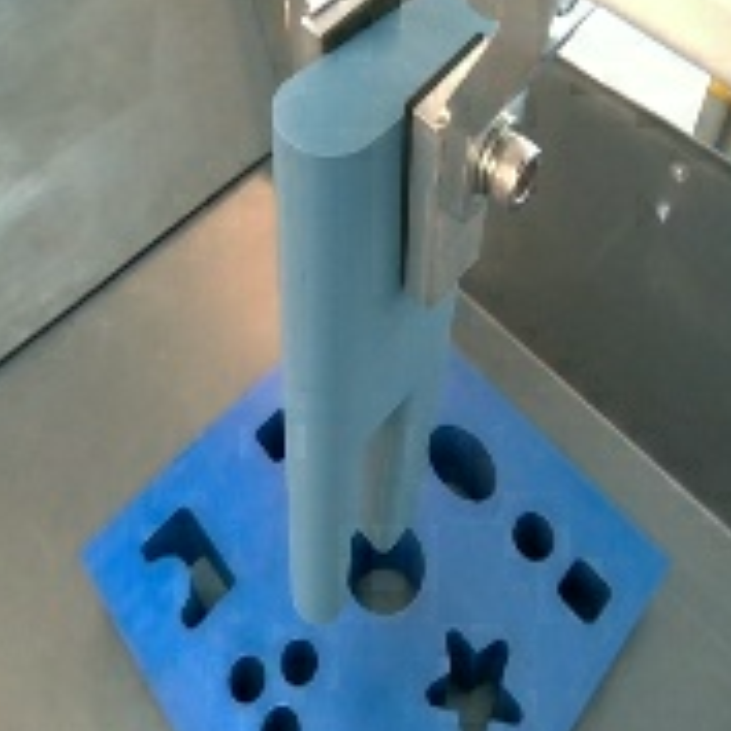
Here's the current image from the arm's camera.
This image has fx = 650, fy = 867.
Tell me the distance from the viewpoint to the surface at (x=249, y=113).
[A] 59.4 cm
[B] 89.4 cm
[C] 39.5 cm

A

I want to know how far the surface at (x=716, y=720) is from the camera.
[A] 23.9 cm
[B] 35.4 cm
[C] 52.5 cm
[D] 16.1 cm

B

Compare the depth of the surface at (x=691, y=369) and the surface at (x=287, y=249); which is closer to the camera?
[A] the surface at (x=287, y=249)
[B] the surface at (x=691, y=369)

A

